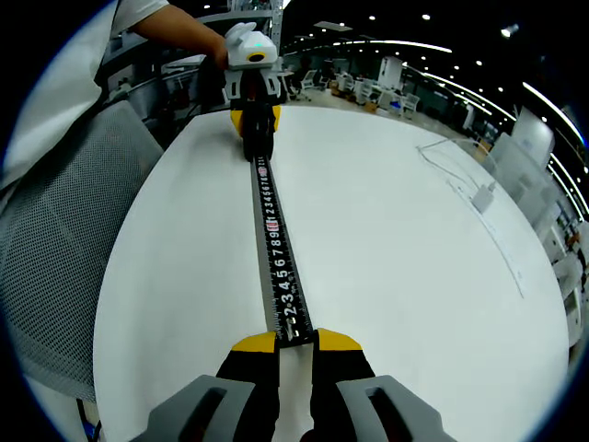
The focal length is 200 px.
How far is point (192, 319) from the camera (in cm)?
12.2
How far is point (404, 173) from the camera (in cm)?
28.1
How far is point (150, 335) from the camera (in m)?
0.106
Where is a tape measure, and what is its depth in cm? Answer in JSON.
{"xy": [293, 327], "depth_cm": 11.8}
